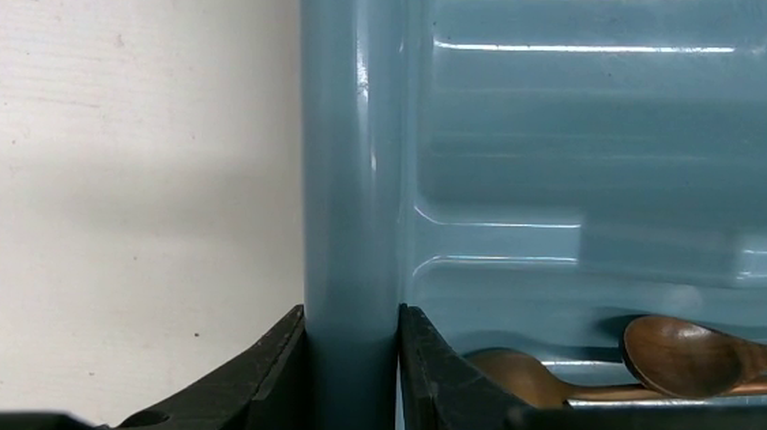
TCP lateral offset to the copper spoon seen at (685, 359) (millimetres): 123 right
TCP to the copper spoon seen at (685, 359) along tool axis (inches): 0.6
